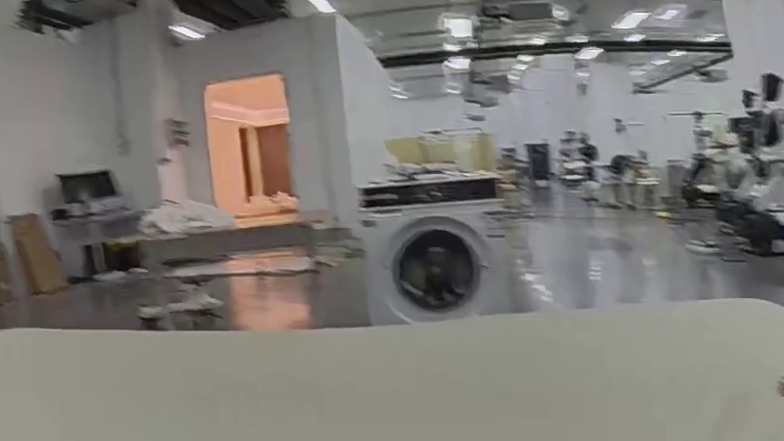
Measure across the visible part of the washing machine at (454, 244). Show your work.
Actual size ≈ 58.9 cm
Endpoints: (365, 255), (505, 239)
Size in pixels = √((505 − 365)² + (255 − 239)²) = 141 px
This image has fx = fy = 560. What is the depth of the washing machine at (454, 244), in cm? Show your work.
Distance from the camera = focal length × actual size / size in pixels = 560 × 58.9 / 141 = 233.9 cm
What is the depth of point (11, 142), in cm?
547.5
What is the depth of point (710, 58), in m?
7.19
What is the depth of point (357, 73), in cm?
773.4
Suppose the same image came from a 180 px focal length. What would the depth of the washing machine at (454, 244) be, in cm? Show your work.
Distance from the camera = focal length × actual size / size in pixels = 180 × 58.9 / 141 = 75.2 cm
